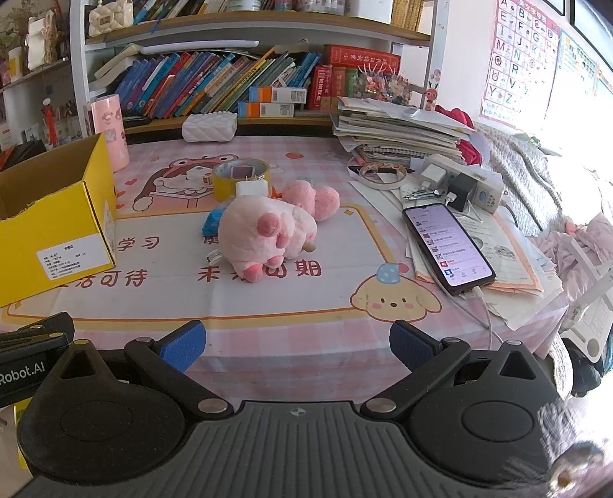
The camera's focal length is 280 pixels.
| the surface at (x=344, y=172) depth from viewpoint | 52 cm |
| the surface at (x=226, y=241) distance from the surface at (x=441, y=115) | 60 cm |
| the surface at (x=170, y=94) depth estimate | 64 cm |
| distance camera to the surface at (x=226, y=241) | 28 cm |
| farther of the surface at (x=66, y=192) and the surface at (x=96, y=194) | the surface at (x=96, y=194) |
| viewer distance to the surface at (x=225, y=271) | 30 cm |
